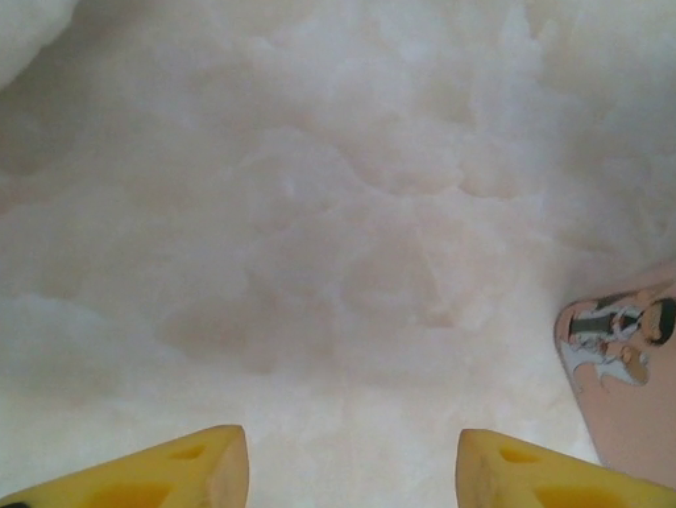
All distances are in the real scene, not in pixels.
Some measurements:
How distant is the spot at (345, 298) from the spot at (450, 90)? Answer in a sentence.
Answer:
The distance is about 3.1 in.
Quick check: how far is the spot at (452, 288) from the spot at (28, 161)? Tell me briefly.
Answer:
About 5.1 in apart.
Checking: how far is the spot at (28, 161) from my camera right now? Answer in a sentence.
Answer:
That's 5.8 in.
At what distance from the camera does the spot at (450, 424) appear? Tell me briefly.
Answer:
Around 6.1 in.
For this image, determine the depth of the spot at (345, 298). Tell me briefly.
Answer:
Estimated at 6.2 in.
Tell me the distance between the camera and the spot at (377, 335). Tell me briefly.
Answer:
Somewhere near 6.2 in.
Compute the depth of the spot at (452, 288) in camera coordinates. Tell me briefly.
Answer:
About 6.4 in from the camera.
Using depth, how far is the spot at (415, 46) from the spot at (450, 424)? Tell me briefly.
Answer:
Straight line: 4.8 in.
